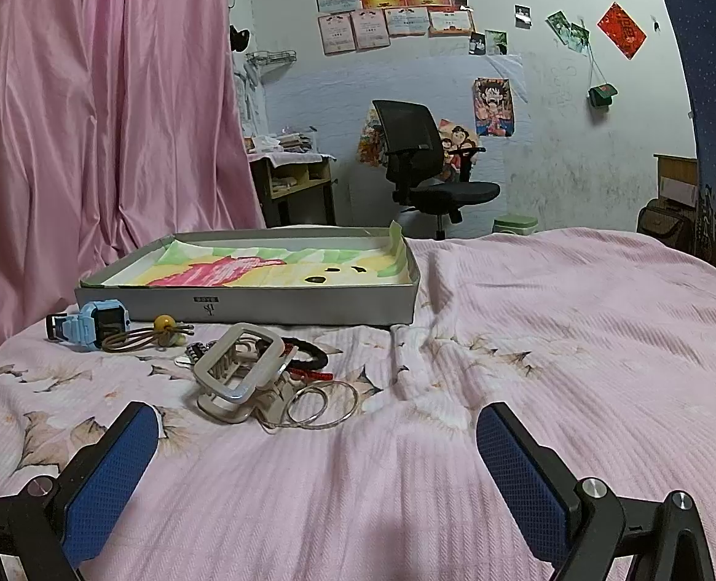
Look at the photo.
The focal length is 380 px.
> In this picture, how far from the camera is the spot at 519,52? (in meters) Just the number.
1.82
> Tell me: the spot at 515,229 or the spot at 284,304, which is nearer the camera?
spot at 284,304
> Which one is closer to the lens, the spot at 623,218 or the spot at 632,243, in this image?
spot at 632,243
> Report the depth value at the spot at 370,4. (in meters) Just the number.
1.84
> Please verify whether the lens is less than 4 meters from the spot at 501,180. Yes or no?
Yes.
